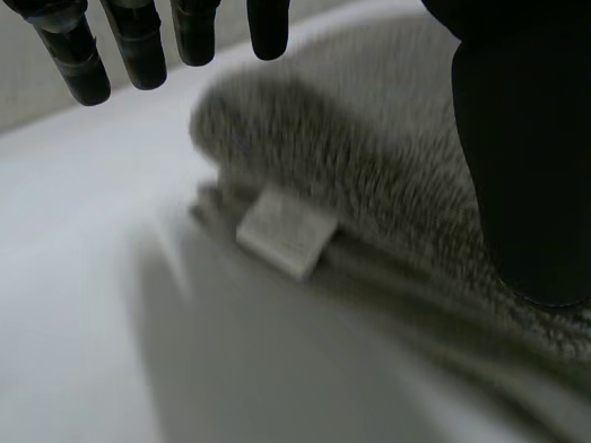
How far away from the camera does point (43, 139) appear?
1.627 ft

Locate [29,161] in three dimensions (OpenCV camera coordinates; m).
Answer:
(-0.268, -0.061, 0.441)

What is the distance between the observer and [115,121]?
1.573 ft

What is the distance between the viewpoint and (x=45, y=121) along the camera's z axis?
57.3 cm

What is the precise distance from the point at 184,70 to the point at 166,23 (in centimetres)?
6.9

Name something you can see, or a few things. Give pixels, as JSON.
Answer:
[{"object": "white label", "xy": [286, 233]}]

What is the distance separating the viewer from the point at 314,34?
635mm

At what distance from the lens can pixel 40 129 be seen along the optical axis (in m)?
0.544

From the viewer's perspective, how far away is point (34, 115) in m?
0.584

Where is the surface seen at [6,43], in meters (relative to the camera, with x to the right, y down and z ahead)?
(-0.358, -0.220, 0.540)

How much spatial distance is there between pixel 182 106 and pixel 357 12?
0.353m

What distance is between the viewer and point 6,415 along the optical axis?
0.163 meters

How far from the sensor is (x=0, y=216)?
1.099ft
